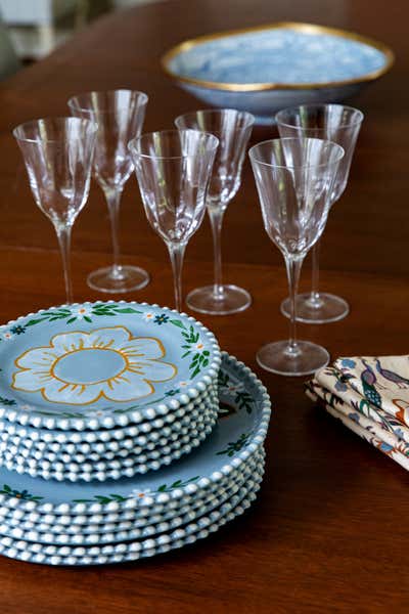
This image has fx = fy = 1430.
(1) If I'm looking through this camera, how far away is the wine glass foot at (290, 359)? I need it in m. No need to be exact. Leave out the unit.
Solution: 1.3
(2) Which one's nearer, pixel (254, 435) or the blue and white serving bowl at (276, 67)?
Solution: pixel (254, 435)
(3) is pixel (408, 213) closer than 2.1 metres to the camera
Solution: yes
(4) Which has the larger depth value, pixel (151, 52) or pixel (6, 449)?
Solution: pixel (151, 52)
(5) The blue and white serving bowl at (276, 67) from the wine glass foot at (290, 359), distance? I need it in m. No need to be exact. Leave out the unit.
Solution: 0.9
